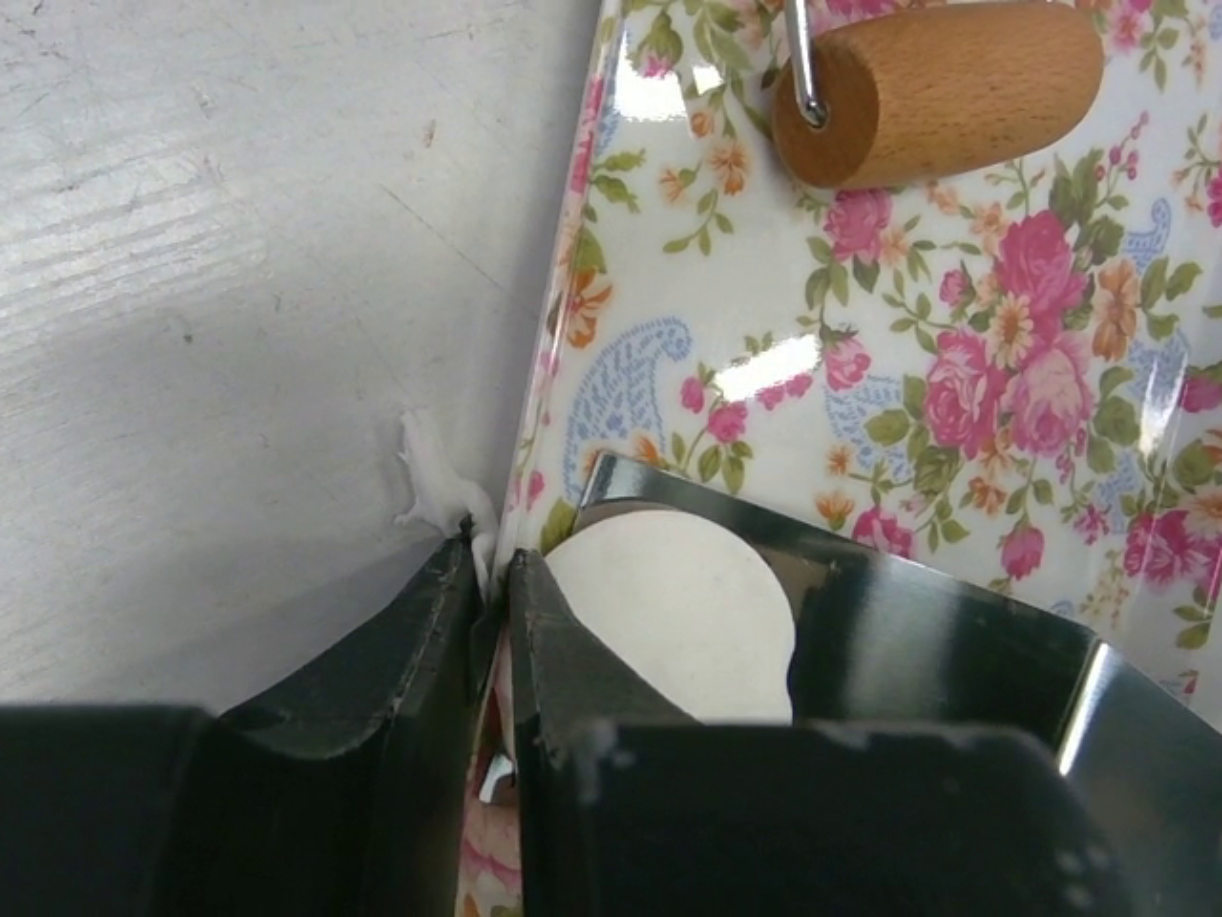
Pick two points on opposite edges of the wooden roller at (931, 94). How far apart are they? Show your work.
Real size ≈ 6.1 cm
Edges: (773, 100), (1097, 89)
Size in the image = √((1097 − 773)² + (100 − 89)²) = 324 px
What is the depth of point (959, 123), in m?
0.145
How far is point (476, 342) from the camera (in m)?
0.147
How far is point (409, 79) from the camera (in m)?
0.136
